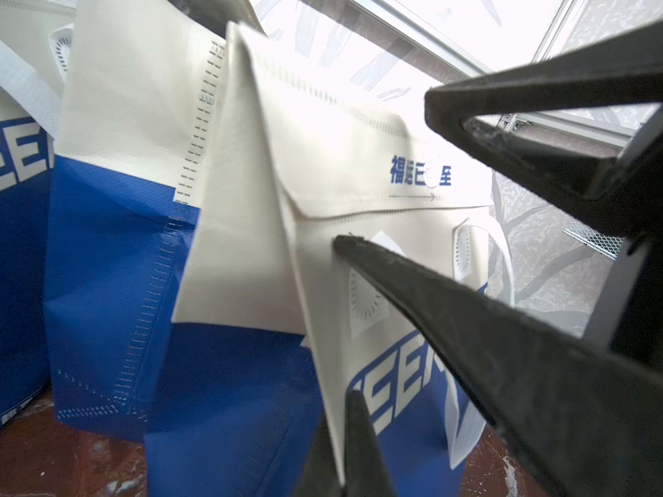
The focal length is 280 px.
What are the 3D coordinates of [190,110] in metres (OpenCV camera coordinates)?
(-0.074, -0.068, 0.151)

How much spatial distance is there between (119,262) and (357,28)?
0.481 meters

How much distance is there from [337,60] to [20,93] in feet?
1.385

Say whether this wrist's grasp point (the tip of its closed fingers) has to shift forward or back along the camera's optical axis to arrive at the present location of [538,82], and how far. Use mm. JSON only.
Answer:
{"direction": "back", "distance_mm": 30}

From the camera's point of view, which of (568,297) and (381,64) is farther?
(568,297)

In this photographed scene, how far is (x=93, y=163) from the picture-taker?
145 millimetres

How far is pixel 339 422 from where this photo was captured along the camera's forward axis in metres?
0.077

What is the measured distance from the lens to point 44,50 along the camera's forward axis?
174 mm

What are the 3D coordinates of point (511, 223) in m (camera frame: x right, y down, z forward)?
(0.441, -0.056, 0.659)

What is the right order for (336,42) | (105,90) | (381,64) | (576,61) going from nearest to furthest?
(576,61), (105,90), (336,42), (381,64)

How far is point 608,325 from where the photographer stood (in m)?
0.073

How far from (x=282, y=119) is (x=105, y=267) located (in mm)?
161

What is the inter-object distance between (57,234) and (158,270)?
0.167 ft

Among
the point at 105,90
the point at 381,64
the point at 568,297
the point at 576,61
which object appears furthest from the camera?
the point at 568,297

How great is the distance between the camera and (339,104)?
8.7 centimetres

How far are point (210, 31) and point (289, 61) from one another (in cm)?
10.5

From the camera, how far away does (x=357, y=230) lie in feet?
0.301

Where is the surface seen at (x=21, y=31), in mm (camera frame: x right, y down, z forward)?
(-171, -113, 163)

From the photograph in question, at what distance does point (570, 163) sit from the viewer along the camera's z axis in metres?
0.087

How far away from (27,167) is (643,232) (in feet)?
0.983

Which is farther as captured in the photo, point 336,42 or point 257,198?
point 336,42

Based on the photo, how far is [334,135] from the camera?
3.38 inches

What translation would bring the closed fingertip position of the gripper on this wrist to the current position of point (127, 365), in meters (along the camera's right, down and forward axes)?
(-0.141, 0.023, 0.098)

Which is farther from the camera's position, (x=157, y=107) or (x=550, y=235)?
(x=550, y=235)

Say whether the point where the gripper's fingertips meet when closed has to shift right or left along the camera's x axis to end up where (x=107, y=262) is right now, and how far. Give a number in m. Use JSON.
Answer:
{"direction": "left", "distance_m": 0.136}

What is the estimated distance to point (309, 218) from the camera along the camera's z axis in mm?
79

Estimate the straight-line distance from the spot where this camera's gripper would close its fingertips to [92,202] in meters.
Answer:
0.160
